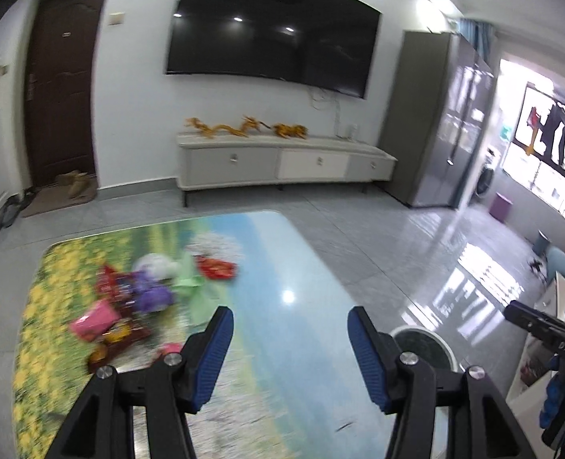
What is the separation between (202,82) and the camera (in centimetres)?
133.4

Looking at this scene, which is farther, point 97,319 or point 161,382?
point 97,319

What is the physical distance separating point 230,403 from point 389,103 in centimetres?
254.7

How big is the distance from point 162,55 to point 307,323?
5.394ft

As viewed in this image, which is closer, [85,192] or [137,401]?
[137,401]

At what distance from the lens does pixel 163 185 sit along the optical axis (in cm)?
159.9

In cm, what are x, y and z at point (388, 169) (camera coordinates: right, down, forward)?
(98.0, -57.0, 210.2)

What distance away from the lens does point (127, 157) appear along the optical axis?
138.2 cm

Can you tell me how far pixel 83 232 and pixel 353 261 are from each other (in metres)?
1.573

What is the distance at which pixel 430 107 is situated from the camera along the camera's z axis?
1.624 meters

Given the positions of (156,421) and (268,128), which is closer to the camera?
(156,421)

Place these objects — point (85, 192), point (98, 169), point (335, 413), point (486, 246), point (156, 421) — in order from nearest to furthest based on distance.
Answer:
point (156, 421), point (335, 413), point (98, 169), point (85, 192), point (486, 246)

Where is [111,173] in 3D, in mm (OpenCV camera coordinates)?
(-1189, -408, 1384)

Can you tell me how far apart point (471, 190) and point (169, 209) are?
3291mm

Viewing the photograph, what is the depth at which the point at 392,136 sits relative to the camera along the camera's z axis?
6.845ft

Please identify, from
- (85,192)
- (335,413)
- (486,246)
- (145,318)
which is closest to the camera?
(335,413)

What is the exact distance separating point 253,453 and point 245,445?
12 mm

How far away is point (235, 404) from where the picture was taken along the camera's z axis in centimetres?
22.4

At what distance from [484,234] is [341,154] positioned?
6.166 ft

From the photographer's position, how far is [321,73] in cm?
156.4

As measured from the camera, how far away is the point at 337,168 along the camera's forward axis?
1.856m

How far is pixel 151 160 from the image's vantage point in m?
1.476

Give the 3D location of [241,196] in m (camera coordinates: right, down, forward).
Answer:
(-0.285, -0.232, 1.689)
